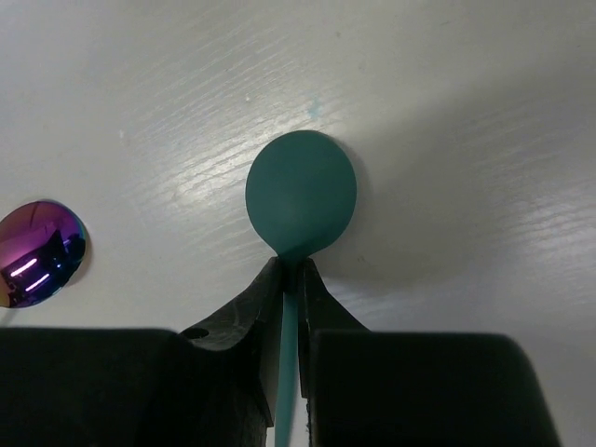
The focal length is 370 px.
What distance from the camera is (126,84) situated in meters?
0.142

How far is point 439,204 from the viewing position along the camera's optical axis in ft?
0.436

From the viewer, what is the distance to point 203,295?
6.52 inches

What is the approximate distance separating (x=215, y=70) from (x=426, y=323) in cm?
12.8

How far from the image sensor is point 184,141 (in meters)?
0.145

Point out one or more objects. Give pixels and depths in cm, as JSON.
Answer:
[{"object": "teal spoon", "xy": [300, 195], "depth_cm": 13.5}]

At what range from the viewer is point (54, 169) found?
160 millimetres

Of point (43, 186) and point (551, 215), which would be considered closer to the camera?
point (551, 215)

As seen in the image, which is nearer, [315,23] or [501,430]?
[501,430]

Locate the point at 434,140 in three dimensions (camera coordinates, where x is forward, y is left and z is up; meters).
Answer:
(0.127, -0.045, 0.028)

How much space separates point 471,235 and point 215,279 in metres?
0.107

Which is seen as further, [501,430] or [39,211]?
[39,211]

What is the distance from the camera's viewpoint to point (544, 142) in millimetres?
120

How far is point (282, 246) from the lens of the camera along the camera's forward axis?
141 mm

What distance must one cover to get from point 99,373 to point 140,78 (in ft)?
0.448

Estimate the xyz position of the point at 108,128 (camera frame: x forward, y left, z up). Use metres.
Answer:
(0.149, 0.081, 0.038)

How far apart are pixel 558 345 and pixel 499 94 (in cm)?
9.9

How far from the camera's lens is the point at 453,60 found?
118 millimetres
